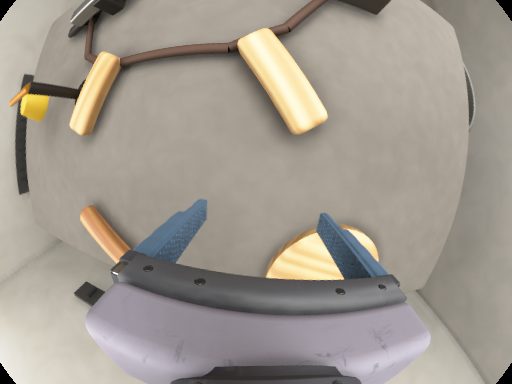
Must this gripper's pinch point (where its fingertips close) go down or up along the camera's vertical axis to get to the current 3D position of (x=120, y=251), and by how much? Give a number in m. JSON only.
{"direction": "down", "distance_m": 0.117}

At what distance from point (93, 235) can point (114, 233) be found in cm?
6.3

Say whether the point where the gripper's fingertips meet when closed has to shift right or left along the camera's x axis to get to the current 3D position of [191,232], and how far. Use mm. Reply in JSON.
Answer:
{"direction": "left", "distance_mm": 66}

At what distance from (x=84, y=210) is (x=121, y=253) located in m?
0.151

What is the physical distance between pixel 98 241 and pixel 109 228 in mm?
48

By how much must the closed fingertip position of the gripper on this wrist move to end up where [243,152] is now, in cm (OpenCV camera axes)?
(-3.1, -9.9, 12.2)

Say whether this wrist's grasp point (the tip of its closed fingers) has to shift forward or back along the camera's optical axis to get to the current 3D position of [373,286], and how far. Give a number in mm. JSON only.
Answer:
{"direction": "back", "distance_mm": 140}

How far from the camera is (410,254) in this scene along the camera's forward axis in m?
0.374

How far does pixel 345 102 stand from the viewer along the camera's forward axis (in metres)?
0.297

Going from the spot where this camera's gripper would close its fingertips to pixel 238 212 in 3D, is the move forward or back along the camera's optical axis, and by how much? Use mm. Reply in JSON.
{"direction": "forward", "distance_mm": 150}

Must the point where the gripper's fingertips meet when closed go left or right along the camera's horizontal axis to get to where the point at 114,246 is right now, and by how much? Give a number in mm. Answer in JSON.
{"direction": "left", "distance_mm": 352}

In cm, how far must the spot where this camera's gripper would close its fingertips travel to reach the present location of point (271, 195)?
14.2

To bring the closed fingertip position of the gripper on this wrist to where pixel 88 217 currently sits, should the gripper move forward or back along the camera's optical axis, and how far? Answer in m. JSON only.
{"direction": "forward", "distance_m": 0.121}

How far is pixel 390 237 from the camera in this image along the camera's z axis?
36.2cm

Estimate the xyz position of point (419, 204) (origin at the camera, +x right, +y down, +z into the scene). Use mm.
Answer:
(413, 32, 339)

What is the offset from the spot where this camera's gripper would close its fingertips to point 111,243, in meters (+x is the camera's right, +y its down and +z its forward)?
(-0.360, 0.098, 0.136)

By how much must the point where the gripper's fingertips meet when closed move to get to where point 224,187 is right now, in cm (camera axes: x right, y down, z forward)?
(-6.7, -3.6, 13.9)

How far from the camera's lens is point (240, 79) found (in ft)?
0.967

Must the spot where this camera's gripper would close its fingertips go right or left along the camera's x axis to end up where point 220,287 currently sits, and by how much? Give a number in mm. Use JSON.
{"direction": "left", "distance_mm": 22}

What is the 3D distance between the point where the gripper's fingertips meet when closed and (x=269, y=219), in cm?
15.4
